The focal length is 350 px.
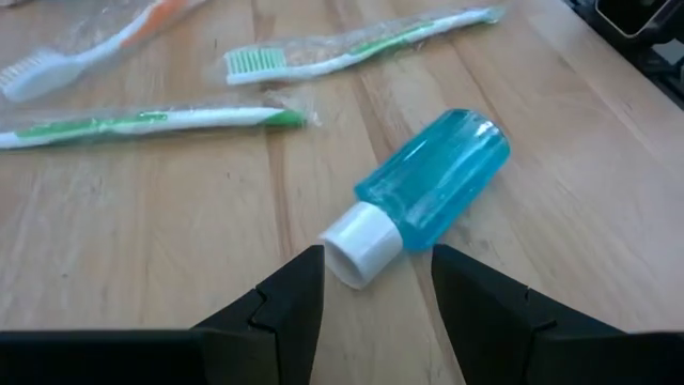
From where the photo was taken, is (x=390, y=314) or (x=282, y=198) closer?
(x=390, y=314)

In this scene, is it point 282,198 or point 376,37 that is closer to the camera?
point 282,198

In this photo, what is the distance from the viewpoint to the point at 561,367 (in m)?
0.05

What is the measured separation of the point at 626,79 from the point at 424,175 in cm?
17.1

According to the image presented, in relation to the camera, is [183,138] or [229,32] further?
[229,32]

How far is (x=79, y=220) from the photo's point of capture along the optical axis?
0.13 m

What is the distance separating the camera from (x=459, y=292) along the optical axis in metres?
0.09

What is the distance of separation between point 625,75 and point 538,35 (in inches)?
2.24

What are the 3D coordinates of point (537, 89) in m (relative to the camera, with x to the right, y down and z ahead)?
(0.108, -0.060, 0.193)

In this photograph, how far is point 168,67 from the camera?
0.18 meters

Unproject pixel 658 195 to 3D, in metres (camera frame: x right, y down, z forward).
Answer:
(0.142, 0.000, 0.155)

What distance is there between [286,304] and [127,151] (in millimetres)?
121

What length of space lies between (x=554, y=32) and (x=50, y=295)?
0.982 ft

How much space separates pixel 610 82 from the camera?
0.664 ft

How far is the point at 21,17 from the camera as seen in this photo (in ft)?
0.65

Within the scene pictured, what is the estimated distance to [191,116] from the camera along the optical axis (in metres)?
0.15

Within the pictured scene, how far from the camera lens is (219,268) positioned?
0.395 feet

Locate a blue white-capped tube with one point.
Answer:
[428,198]
